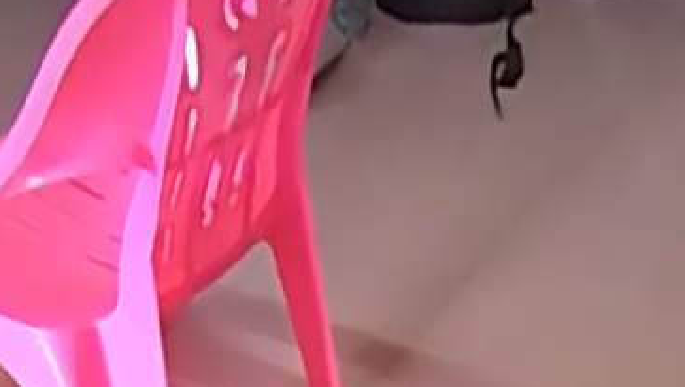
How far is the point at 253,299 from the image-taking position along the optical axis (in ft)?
5.19

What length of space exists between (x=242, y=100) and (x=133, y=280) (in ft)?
0.57

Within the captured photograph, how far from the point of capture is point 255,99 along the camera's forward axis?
46.85 inches

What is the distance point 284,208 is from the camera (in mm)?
1267

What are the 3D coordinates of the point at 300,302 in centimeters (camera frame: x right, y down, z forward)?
(-3.8, 10.2, 132.3)

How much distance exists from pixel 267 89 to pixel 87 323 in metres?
0.25

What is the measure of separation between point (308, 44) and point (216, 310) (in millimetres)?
467

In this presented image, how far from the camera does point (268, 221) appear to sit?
1.25 metres

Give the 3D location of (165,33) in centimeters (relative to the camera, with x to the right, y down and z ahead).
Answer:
(-12.8, -11.6, 103.7)

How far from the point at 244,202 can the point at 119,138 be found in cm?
20.3

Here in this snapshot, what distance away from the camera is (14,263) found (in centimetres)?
135.0

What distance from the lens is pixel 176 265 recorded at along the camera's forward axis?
3.910 feet

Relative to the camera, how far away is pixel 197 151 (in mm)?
1102

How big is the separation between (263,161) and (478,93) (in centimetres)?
77.9

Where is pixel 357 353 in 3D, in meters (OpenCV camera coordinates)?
(0.017, 0.181, 1.597)

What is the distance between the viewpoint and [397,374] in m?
1.51

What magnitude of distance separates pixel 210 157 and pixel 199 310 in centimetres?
50.5

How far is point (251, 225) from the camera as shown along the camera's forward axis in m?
1.26
